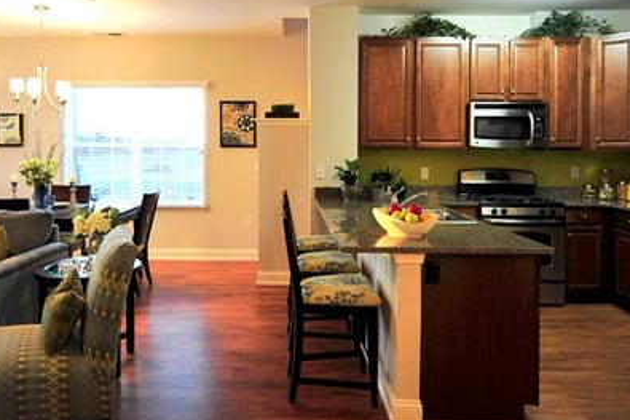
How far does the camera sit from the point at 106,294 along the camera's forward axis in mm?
2615

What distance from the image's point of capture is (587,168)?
5782mm

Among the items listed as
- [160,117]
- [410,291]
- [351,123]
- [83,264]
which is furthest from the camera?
[160,117]

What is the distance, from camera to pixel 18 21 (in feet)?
18.7

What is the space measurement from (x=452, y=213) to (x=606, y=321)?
5.28 ft

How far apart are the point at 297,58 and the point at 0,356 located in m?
4.98

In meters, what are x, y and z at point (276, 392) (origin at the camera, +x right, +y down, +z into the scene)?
(-0.21, 0.99, 3.25)

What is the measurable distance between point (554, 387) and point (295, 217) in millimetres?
2813

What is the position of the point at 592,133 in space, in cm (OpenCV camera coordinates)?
(249, -70, 533)

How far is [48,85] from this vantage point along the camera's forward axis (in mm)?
6632

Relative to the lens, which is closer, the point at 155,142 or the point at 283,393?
the point at 283,393

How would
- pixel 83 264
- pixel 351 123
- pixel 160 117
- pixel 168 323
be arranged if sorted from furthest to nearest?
pixel 160 117 > pixel 351 123 > pixel 168 323 > pixel 83 264

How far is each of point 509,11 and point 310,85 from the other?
2064 millimetres

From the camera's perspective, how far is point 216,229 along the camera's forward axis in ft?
22.5

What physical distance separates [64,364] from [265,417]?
1011 mm

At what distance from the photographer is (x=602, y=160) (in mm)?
5773

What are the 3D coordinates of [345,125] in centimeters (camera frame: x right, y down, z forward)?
(27, -77, 525)

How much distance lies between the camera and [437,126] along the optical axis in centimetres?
538

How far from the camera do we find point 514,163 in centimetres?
580

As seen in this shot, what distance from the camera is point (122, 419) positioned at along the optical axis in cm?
290

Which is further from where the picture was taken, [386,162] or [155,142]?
[155,142]

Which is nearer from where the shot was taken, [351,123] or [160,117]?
[351,123]

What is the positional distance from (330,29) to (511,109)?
5.85 ft
